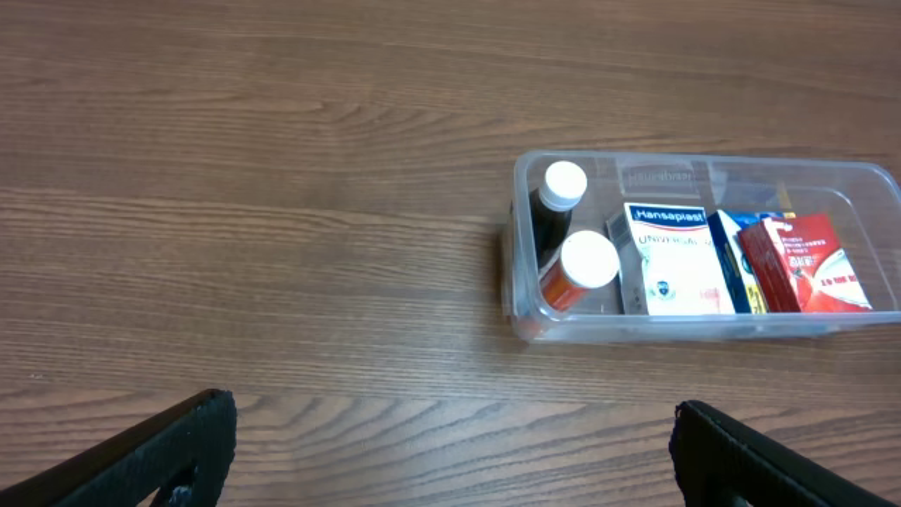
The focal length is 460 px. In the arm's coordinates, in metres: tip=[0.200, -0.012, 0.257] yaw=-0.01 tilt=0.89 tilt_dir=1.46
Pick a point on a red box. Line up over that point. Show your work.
Red box: at (793, 247)
Spot straight below the gripper: (402, 449)
Error right in the image ≈ 0.306 m
Error up in the image ≈ 0.152 m
Image right, in the arm's axes = (cos(yaw), sin(yaw)) = (cos(-0.01), sin(-0.01)) = (1.000, -0.010)
Image up, in the arm's axes = (-sin(yaw), cos(yaw)) = (0.010, 1.000)
Move = error right × image right + error up × image up = 0.306 × (1.000, -0.010) + 0.152 × (0.010, 1.000) = (0.308, 0.149) m
Goal = tip + move = (0.200, -0.012) + (0.308, 0.149) = (0.508, 0.137) m
Length of the move = √(0.308² + 0.149²) = 0.342 m
Lined up before the move (within 0.02 m)? 0.342 ≥ 0.02, so no
